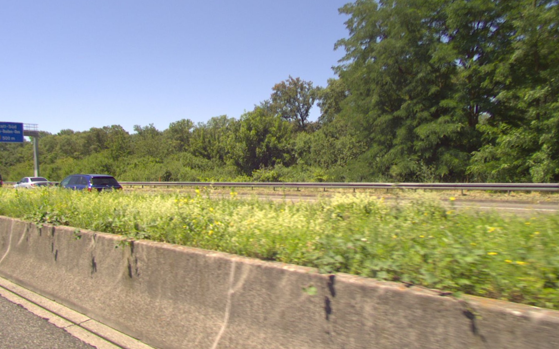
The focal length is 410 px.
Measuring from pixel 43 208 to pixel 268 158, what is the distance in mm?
28565

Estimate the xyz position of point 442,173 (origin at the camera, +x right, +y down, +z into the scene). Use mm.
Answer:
(8687, -39, 22685)

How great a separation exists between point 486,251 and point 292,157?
32040mm

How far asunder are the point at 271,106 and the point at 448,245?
74.8 m

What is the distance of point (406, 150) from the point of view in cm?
2483

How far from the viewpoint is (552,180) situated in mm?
20904

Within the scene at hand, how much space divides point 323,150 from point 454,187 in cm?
1359

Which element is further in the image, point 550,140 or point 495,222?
point 550,140

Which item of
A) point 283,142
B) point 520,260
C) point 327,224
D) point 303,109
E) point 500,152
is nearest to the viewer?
point 520,260

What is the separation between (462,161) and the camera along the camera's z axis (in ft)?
74.6

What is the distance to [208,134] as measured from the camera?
52867 mm

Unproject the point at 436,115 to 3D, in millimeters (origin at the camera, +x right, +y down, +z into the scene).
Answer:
(9507, -3521, 25645)

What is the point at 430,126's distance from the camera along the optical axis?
22503 millimetres

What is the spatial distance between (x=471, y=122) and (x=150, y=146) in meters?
40.3

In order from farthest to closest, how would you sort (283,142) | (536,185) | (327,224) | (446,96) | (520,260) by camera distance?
(283,142), (446,96), (536,185), (327,224), (520,260)

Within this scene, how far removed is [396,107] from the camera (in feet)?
88.6

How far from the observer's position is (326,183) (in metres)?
28.4

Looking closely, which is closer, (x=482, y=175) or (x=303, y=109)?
(x=482, y=175)

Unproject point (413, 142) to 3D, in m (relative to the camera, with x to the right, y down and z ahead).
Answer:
(7.91, -1.88, 24.92)

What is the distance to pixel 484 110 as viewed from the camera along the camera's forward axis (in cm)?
2846

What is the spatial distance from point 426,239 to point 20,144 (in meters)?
63.5

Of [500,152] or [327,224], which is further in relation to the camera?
[500,152]

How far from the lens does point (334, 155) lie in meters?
31.5
